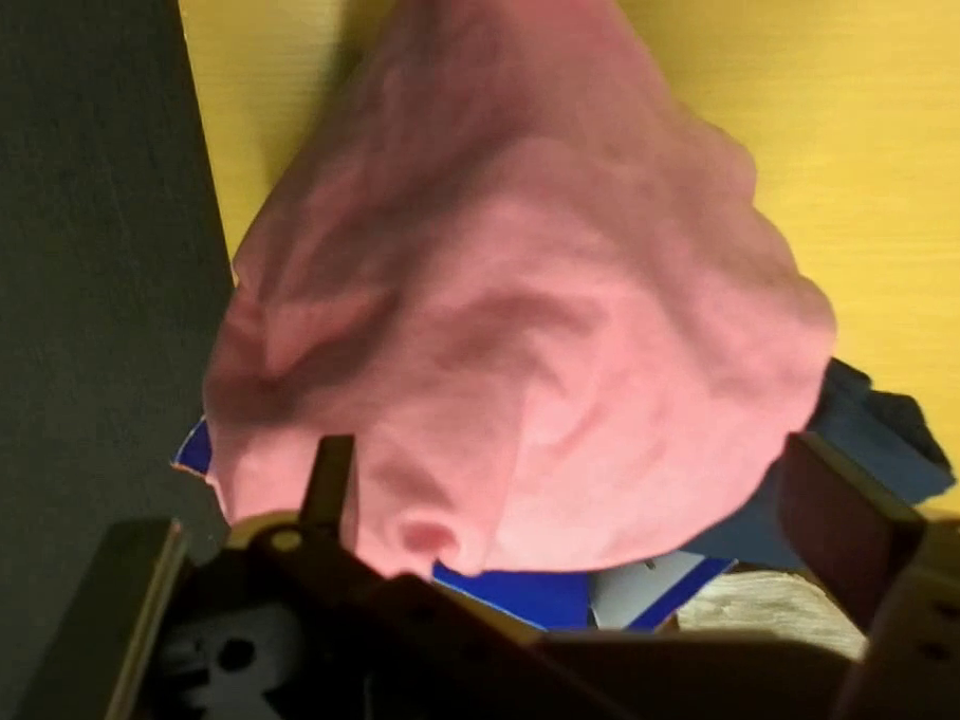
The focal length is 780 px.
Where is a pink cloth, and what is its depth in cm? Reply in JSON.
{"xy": [525, 308], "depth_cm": 22.1}
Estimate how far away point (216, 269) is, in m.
1.403
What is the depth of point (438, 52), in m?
0.239
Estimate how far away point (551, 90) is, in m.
0.235
